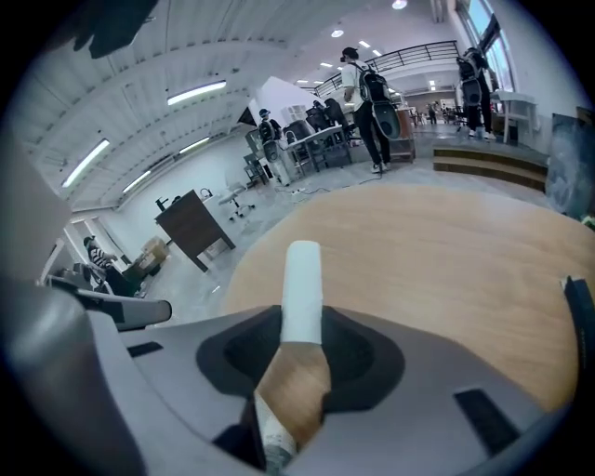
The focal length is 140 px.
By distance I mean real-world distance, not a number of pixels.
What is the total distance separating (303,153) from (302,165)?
344mm

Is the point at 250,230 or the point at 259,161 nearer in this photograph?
the point at 250,230

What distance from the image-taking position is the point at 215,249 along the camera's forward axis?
1.696 meters

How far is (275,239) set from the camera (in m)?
0.342

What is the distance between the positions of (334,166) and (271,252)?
3.023 meters

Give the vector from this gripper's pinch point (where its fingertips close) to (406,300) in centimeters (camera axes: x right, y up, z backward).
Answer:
(12.5, -1.7, -2.1)

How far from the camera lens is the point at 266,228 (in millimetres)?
1553

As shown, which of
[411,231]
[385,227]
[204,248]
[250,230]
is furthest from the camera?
[250,230]

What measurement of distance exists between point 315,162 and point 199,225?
8.324 feet

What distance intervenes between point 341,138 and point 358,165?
70.9 centimetres

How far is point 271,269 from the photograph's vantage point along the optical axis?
0.263 meters

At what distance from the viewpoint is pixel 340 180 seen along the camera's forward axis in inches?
74.44

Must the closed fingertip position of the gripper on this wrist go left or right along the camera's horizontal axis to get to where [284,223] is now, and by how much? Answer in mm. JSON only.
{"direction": "left", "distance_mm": 36}

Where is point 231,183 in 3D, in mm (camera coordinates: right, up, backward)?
(-1297, 1032, -2408)

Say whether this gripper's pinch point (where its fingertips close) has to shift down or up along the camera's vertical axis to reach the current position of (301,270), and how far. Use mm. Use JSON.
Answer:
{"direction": "up", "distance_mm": 25}

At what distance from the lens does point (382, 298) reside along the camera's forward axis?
0.143 meters

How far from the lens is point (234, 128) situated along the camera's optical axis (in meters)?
4.345

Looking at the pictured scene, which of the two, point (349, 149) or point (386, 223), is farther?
point (349, 149)

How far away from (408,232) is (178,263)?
9.781ft

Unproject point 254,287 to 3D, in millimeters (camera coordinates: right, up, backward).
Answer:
(-84, -90, -241)

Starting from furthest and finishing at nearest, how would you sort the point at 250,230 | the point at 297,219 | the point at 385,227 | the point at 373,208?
the point at 250,230, the point at 297,219, the point at 373,208, the point at 385,227

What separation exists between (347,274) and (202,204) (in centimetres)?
144.8

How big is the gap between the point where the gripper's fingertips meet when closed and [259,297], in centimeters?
13.3

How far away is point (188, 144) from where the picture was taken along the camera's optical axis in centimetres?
357.4

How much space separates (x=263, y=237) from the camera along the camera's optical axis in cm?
37.4

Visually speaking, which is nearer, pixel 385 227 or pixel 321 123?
pixel 385 227

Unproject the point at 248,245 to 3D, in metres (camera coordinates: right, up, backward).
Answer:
(-0.528, -0.079, -1.380)
